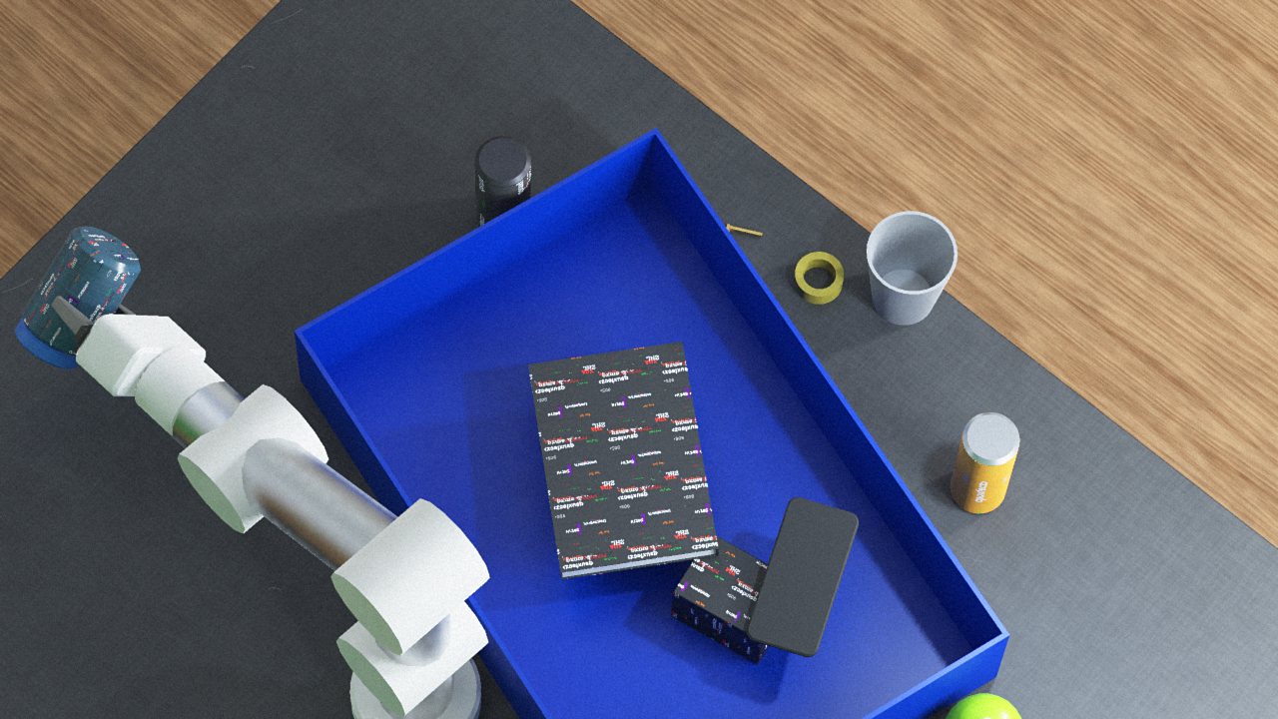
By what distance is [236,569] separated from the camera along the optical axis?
4.099m

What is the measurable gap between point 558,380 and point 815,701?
15.15 inches

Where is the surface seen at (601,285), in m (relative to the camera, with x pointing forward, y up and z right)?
(4.218, 0.072, -0.036)

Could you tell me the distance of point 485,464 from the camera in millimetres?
4143

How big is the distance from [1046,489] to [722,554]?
33.4cm

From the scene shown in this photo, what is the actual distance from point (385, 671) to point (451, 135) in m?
0.660

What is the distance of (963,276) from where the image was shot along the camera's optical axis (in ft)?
16.938

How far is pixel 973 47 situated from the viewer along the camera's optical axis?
17.322 ft

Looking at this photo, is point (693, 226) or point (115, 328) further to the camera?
point (693, 226)

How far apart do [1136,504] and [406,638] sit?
0.812 m

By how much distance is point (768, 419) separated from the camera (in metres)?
4.168

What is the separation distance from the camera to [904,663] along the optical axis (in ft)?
13.376

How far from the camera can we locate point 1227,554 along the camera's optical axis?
4.130m

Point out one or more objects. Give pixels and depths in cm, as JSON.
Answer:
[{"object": "can", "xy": [984, 462], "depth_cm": 401.9}, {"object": "cup", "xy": [909, 265], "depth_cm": 422.3}]

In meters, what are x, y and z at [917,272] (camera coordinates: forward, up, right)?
(4.229, 0.085, 0.270)

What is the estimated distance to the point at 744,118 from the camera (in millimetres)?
5235
